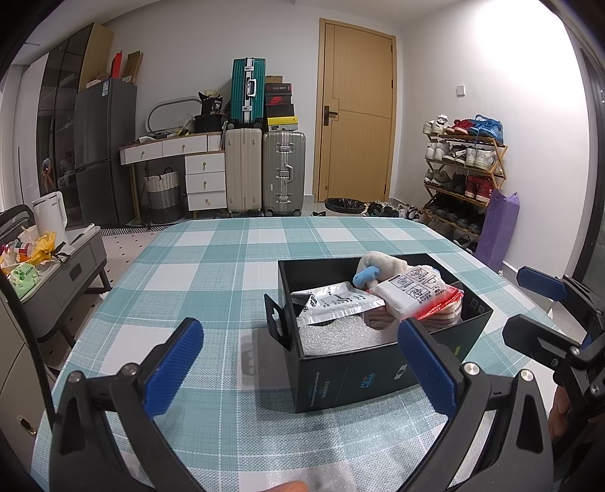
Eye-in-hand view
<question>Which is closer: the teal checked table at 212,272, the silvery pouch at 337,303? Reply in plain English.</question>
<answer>Comparing how far the teal checked table at 212,272 and the silvery pouch at 337,303 are from the camera, the nearer is the silvery pouch.</answer>
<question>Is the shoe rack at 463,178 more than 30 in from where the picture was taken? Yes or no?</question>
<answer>yes</answer>
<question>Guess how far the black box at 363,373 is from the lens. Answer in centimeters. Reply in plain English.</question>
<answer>The estimated depth of the black box at 363,373 from the camera is 13.4 cm.</answer>
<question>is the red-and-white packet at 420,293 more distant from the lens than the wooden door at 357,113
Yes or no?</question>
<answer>no</answer>
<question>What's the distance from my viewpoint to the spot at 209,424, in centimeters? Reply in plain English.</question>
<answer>The range from the camera to the spot at 209,424 is 12.9 cm.</answer>
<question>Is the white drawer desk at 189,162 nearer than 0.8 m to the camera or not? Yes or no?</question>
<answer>no</answer>
